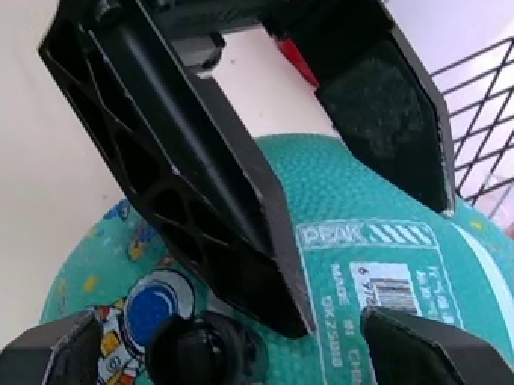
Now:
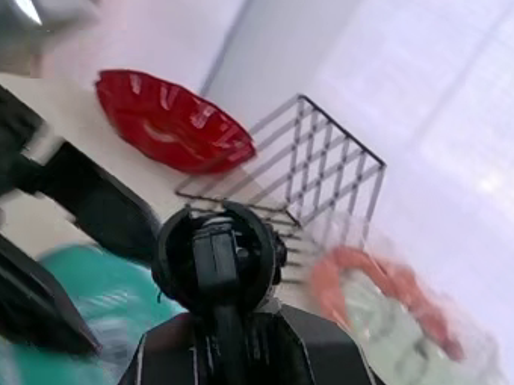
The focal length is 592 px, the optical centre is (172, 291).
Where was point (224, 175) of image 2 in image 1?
hidden
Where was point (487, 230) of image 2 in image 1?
out of view
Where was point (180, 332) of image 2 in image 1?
on the gripper
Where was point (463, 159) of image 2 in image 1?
out of view
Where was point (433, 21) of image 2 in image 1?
out of view
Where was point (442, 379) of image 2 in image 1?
out of view
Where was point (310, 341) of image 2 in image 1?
on the gripper
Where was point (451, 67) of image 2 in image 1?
out of view
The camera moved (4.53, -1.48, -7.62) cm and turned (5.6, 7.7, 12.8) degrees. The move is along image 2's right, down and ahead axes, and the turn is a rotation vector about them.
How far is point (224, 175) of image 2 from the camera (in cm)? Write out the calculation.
Match in image 1: hidden, so can't triangulate
Depth ≈ 76.2 cm
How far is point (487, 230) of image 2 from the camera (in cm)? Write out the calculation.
Match in image 1: out of view, so can't triangulate
Depth ≈ 71.8 cm
